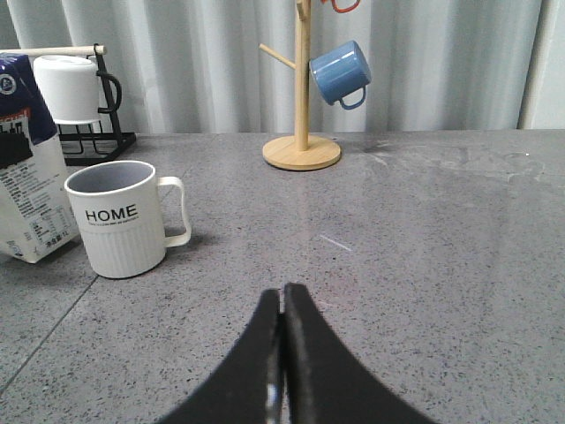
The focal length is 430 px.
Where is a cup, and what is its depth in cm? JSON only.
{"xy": [119, 222], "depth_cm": 40.2}
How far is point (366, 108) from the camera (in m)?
0.81
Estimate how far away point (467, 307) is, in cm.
37.1
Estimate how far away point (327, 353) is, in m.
0.08
